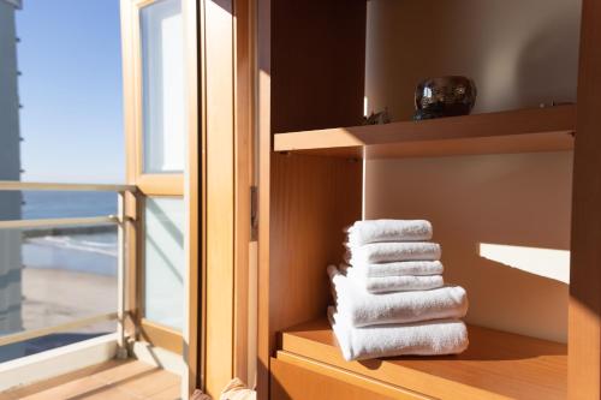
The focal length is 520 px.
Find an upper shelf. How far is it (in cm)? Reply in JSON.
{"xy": [442, 136], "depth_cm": 116.7}
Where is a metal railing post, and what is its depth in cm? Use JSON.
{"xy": [120, 276], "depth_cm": 369.8}
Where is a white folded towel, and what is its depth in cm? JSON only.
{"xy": [399, 338], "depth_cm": 125.1}
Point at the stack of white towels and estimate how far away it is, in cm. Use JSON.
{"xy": [394, 293], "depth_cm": 130.1}
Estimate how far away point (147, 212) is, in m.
3.731
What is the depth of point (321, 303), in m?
1.596
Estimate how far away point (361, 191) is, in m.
1.771
